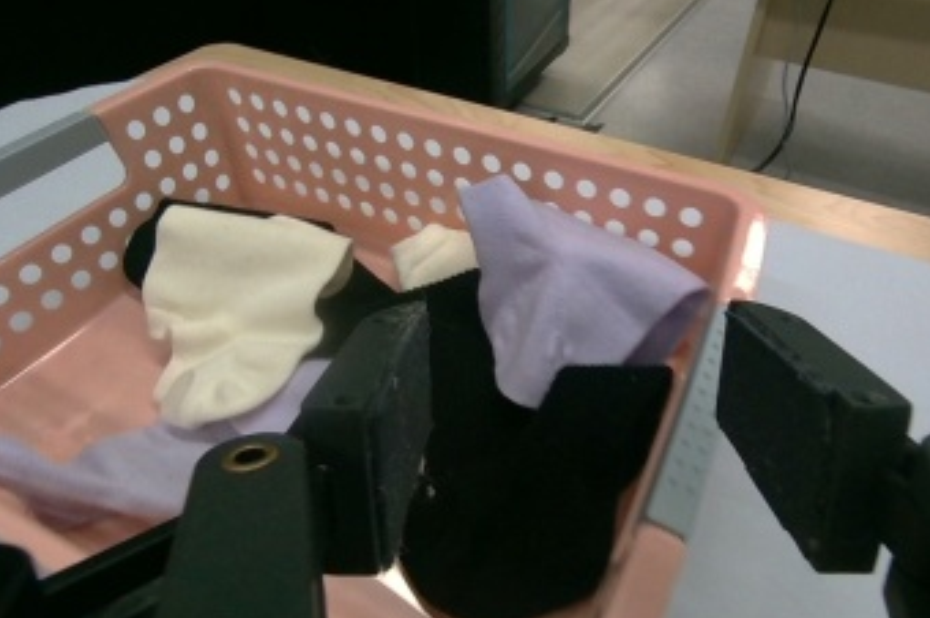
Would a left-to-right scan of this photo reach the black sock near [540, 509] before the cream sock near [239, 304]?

no

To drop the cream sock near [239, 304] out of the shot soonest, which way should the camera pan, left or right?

right

